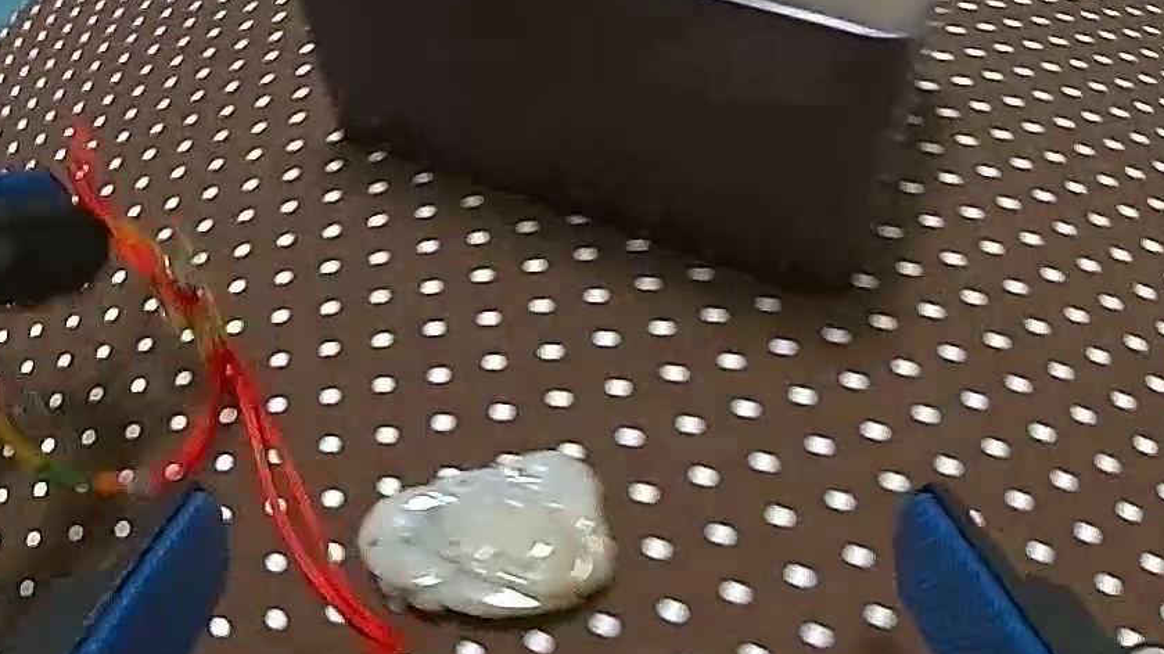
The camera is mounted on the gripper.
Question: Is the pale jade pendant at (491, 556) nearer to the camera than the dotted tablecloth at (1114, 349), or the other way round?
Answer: pale jade pendant

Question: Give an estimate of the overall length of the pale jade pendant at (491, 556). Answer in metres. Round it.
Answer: 0.04

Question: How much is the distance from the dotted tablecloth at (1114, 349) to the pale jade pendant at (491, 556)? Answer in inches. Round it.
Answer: 6

